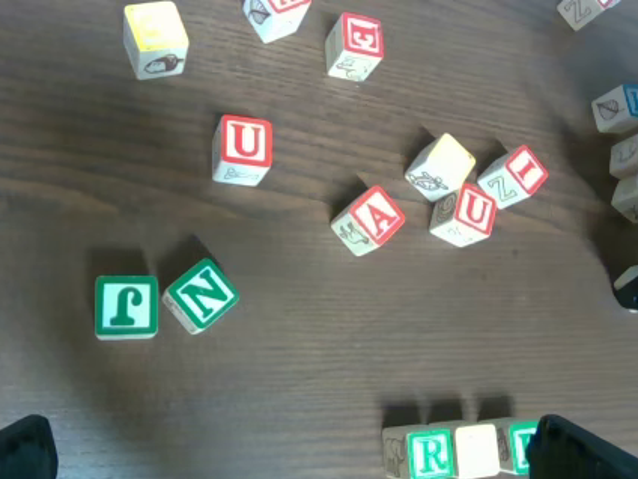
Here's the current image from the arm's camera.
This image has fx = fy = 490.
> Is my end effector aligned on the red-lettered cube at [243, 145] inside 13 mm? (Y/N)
N
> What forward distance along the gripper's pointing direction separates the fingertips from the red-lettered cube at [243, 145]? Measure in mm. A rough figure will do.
217 mm more.
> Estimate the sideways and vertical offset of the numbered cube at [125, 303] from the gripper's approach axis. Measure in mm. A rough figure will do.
It's 81 mm to the left and 50 mm down.
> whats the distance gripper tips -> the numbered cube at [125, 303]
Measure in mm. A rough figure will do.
Distance is 172 mm.
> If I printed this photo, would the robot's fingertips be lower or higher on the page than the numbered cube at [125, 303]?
The robot's fingertips are lower in the photo.
